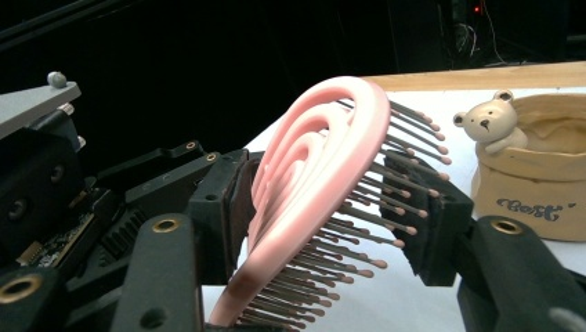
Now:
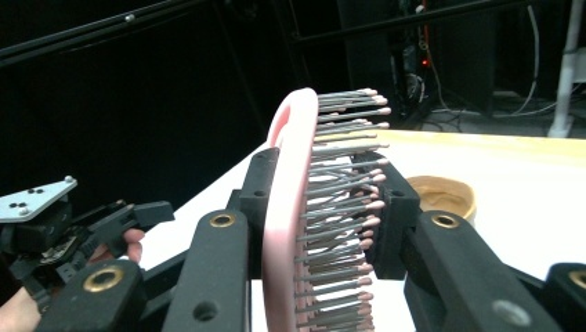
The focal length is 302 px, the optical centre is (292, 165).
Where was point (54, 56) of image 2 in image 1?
[82, 23]
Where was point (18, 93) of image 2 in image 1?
[53, 64]
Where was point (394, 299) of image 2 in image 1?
hidden
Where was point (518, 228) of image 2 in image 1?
out of view
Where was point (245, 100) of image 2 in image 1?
[277, 63]
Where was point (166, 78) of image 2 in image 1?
[195, 42]
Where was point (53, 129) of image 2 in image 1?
[88, 100]
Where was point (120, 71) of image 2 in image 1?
[149, 37]
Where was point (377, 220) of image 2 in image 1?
moved
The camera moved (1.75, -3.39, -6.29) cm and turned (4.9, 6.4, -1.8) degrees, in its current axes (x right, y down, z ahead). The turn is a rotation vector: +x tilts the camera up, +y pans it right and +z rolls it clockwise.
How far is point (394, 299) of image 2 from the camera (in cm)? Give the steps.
In image 1: hidden, so can't triangulate
Estimated depth ≈ 27.6 cm
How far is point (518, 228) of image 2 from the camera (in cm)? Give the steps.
In image 1: out of view, so can't triangulate
Estimated depth ≈ 29.7 cm
